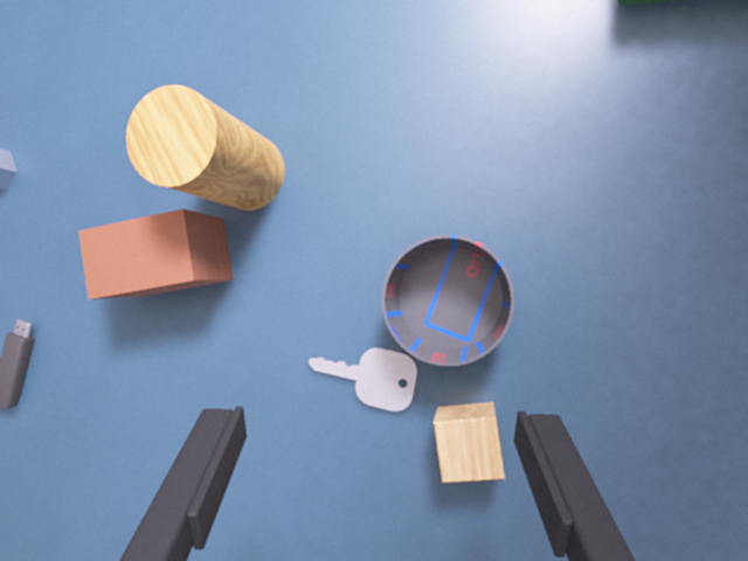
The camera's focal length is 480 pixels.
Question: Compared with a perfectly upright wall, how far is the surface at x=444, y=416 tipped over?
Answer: 1 degree

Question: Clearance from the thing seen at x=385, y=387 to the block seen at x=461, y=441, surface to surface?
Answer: 1.1 cm

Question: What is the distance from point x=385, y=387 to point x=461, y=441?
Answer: 3.9 cm

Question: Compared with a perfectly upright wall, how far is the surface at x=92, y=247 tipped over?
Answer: 90 degrees

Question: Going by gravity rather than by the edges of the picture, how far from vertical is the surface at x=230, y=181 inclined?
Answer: 0 degrees

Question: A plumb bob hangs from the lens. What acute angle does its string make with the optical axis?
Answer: 12 degrees

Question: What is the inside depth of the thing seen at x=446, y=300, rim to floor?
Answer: 2.4 cm

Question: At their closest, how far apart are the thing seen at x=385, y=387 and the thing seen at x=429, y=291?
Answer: 0.7 cm

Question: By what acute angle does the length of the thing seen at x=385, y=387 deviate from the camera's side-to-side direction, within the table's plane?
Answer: 11 degrees

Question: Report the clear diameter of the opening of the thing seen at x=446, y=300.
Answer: 4.4 cm

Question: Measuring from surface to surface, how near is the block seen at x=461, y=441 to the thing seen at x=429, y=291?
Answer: 2.0 cm

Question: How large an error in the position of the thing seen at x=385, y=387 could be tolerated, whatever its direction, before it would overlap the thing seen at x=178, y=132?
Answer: 7.0 cm

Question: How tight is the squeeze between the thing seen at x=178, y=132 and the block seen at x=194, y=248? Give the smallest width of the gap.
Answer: 0.7 cm

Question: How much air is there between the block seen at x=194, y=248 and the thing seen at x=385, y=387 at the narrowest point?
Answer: 5.0 cm

